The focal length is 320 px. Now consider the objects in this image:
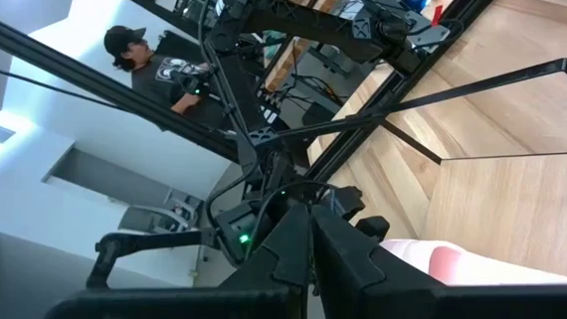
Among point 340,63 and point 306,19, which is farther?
point 340,63

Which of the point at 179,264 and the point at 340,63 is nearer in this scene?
the point at 340,63

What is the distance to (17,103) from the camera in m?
3.775

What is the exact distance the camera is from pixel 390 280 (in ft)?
0.197

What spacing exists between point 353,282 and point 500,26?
0.614 m

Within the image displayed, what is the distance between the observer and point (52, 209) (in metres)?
3.509

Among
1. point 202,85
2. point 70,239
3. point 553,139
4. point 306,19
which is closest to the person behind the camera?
point 553,139

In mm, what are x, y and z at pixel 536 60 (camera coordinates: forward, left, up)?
(437, -347, 136)

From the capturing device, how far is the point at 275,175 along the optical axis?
421mm

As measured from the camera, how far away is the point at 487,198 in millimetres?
364

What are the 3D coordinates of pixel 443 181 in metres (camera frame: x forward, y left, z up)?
(0.428, -0.213, -0.029)

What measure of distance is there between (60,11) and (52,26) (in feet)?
0.601

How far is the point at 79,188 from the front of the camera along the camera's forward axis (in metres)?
3.748

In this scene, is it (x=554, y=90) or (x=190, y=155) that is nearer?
(x=554, y=90)

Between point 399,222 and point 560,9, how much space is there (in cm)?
37.3

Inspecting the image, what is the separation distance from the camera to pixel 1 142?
3628mm

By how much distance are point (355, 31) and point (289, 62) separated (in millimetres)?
1110

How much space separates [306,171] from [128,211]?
3266 mm

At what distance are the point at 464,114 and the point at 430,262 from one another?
0.289 m

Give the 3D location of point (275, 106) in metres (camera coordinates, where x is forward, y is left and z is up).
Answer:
(1.899, 0.049, 0.308)

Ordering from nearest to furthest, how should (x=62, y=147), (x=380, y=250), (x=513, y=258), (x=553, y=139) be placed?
(x=380, y=250) → (x=513, y=258) → (x=553, y=139) → (x=62, y=147)

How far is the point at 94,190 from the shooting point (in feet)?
12.526

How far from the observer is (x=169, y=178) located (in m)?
4.238
